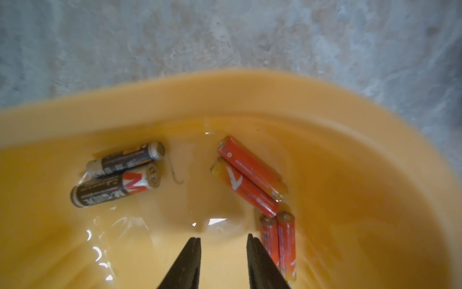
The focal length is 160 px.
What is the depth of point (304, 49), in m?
0.076
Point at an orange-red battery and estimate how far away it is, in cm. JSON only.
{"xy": [223, 171], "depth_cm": 8.4}
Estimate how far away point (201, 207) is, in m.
0.096
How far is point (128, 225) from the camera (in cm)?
10.5
